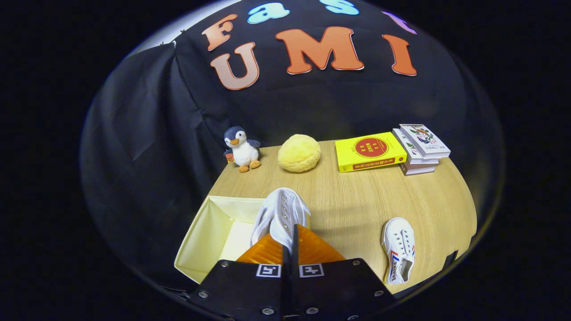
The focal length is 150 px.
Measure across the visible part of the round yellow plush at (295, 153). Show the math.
Actual size: about 15.6 cm
Endpoints: (278, 153), (320, 153)
Size in the image = 320 - 278 = 42 px
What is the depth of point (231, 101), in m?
0.737
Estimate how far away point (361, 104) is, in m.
0.583
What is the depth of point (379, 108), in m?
0.560
